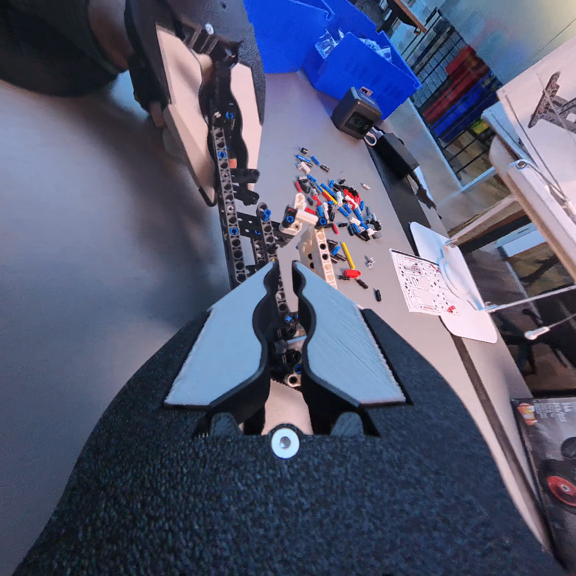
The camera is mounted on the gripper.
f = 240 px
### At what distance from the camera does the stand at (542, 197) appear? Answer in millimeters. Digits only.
303

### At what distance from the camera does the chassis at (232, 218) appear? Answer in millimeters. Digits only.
164

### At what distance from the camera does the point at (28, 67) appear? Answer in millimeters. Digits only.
193

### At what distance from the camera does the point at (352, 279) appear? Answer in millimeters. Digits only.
308

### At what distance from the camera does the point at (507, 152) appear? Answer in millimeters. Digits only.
344

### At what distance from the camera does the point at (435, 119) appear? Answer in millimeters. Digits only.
4040

